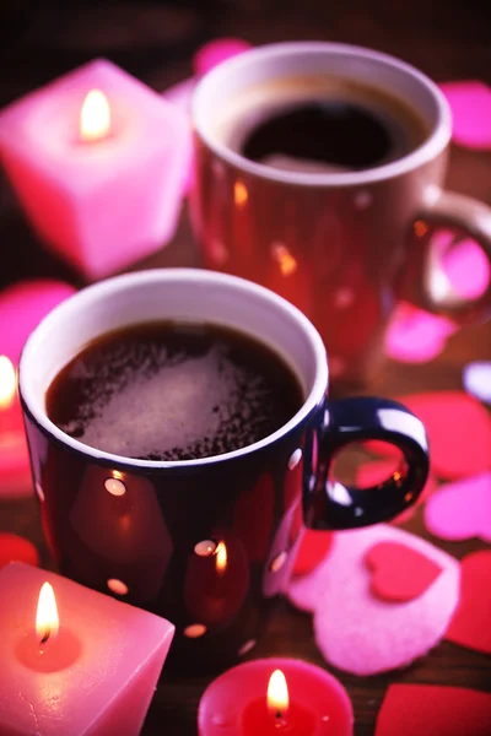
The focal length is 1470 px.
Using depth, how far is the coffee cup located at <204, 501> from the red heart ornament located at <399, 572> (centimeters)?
9.3 cm or so.
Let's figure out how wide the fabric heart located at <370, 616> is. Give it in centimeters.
Probably around 4.8 cm.
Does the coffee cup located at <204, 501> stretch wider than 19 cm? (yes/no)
no
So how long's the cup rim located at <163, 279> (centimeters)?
around 8.3 cm
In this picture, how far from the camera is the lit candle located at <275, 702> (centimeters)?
Its depth is about 38.5 cm.
